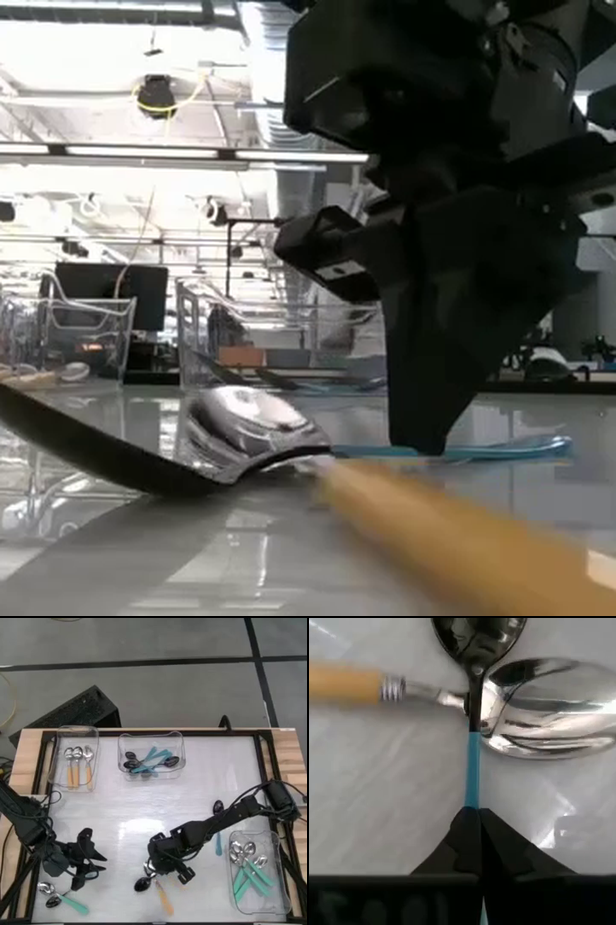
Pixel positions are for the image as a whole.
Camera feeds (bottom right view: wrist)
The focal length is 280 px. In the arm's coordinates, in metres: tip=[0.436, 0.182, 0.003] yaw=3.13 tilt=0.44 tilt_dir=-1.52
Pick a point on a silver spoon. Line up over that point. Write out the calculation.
Silver spoon: pixel (563, 707)
Where the gripper would land: (476, 820)
Error right in the image ≈ 0.033 m
Error up in the image ≈ 0.044 m
Image right, in the arm's axes = (cos(yaw), sin(yaw)) = (cos(3.13), sin(3.13)) = (-1.000, 0.012)
Image up, in the arm's axes = (-sin(yaw), cos(yaw)) = (-0.012, -1.000)
Move = error right × image right + error up × image up = 0.033 × (-1.000, 0.012) + 0.044 × (-0.012, -1.000) = (-0.034, -0.044) m
Target = tip + move = (0.436, 0.182) + (-0.034, -0.044) = (0.402, 0.138) m
Length of the move = √((-0.034)² + (-0.044)²) = 0.056 m
Lined up already (within 0.02 m)? 0.056 ≥ 0.02, so no
